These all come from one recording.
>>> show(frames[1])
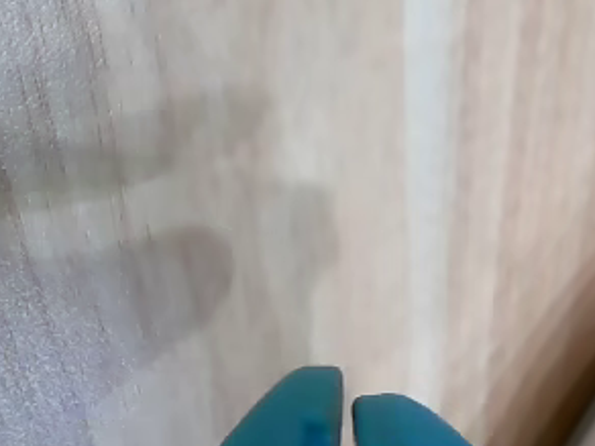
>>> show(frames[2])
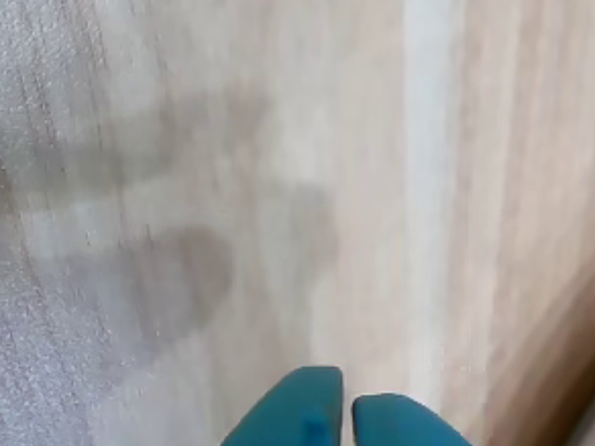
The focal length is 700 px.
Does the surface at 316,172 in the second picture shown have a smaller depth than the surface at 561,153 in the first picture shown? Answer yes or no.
yes
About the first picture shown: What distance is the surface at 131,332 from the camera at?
13.2 centimetres
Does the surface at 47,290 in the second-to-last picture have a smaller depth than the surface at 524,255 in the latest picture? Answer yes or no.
yes
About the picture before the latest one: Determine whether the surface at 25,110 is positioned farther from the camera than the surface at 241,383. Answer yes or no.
no
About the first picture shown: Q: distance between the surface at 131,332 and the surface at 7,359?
2.2 centimetres
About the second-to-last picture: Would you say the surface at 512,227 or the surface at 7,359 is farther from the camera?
the surface at 512,227
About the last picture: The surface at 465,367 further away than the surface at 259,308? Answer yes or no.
yes
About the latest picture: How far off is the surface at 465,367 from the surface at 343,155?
9.0 centimetres
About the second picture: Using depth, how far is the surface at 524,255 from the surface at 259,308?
9.2 centimetres
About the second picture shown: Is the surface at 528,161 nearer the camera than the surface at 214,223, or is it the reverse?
the surface at 214,223
